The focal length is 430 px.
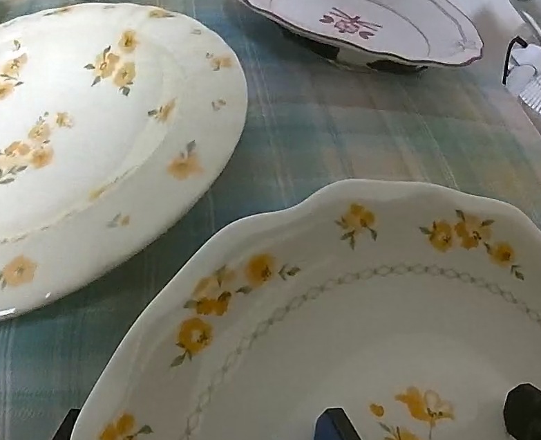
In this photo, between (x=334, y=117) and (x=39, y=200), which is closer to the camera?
(x=39, y=200)

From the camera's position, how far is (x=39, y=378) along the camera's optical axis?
0.119m

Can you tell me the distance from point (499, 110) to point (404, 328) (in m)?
0.198

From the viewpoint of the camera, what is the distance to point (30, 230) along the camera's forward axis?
0.145 m

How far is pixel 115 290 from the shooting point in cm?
14.2

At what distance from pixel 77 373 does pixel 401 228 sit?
0.118 metres

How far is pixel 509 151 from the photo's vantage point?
0.744 ft

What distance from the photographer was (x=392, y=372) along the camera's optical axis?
129 mm

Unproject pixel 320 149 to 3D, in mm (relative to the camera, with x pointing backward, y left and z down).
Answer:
(-198, -24, -34)

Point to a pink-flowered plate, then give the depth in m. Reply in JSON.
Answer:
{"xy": [352, 15], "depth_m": 0.289}

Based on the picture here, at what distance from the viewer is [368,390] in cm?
12.5

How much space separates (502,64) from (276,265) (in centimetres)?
76.9

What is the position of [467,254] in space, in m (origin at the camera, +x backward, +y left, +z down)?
(-0.141, -0.071, 0.009)

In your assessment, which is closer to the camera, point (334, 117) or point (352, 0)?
point (334, 117)

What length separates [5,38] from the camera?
19.7 cm

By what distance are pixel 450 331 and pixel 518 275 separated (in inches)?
1.40

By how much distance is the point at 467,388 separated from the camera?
0.129 metres

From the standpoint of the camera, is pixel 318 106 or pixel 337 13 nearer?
pixel 318 106
